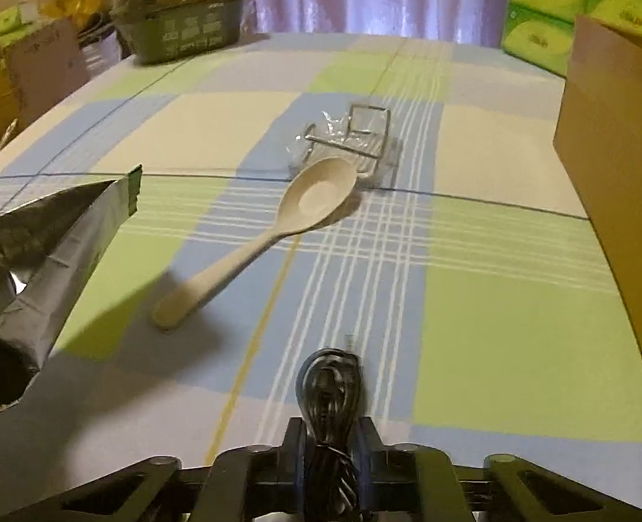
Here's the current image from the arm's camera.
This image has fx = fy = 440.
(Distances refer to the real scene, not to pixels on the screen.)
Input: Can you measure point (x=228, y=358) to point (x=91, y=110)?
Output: 44.0 centimetres
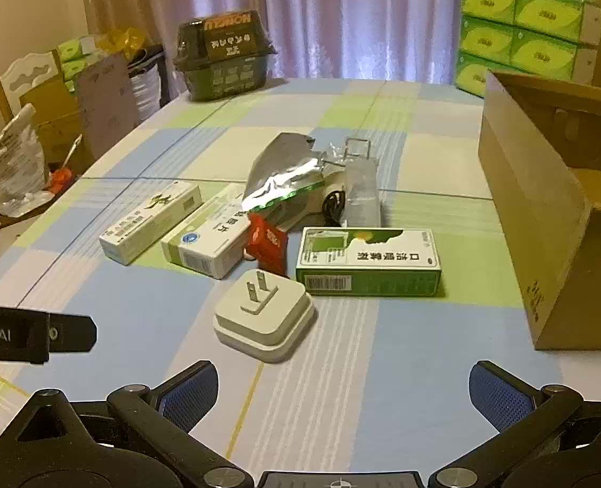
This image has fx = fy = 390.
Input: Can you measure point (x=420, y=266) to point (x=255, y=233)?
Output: 14.6 centimetres
